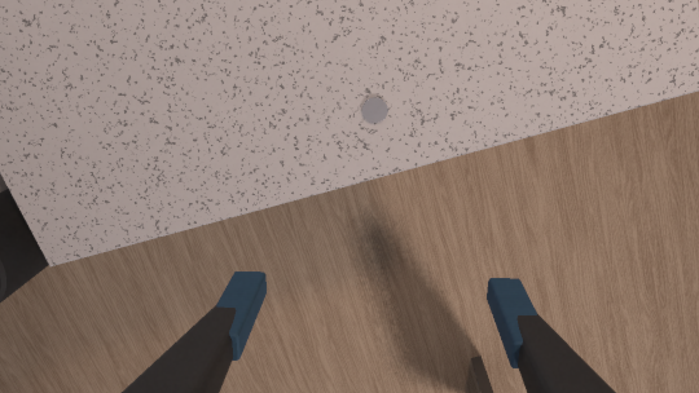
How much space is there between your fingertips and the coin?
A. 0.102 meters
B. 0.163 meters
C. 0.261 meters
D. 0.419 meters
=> C
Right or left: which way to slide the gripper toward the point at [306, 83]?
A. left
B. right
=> A
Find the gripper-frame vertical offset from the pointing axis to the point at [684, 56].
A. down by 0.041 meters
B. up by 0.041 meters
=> B
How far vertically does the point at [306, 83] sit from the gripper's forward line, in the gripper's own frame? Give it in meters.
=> up by 0.019 meters
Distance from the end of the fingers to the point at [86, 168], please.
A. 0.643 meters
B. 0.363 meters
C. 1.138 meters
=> B
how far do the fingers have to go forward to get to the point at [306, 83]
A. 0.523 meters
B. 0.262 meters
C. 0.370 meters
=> B
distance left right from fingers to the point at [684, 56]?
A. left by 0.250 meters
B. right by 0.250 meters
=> B
